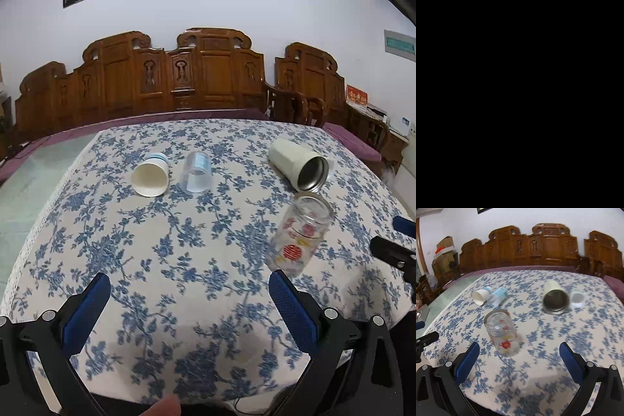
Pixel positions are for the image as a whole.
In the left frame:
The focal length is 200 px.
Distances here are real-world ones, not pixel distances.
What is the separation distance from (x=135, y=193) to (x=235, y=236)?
0.213 m

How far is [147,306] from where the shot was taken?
210mm

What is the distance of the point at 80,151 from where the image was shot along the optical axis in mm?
541

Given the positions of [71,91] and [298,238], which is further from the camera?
[71,91]

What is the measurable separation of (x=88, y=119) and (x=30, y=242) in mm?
1289

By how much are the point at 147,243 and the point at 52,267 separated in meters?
0.168

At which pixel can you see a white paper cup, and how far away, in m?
(151, 177), 0.346 m

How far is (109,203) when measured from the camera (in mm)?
347

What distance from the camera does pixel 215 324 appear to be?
0.198 meters

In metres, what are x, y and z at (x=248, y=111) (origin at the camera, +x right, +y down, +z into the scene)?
(0.291, -0.672, 1.235)

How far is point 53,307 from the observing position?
0.605ft

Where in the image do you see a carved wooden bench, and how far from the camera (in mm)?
(175, 83), 1154 mm

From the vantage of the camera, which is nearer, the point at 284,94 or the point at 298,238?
the point at 298,238

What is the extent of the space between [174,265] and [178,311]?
66 millimetres

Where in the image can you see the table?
(158,256)

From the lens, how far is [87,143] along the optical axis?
59.3 cm

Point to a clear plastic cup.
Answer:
[197,174]

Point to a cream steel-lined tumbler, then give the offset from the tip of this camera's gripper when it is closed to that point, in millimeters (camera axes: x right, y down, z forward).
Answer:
(299,163), offset (188, -126, 211)

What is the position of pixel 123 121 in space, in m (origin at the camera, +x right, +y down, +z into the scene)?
(-0.531, -0.564, 1.102)

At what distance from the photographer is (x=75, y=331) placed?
0.057 meters

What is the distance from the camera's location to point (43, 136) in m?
1.142

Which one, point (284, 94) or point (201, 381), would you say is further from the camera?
point (284, 94)
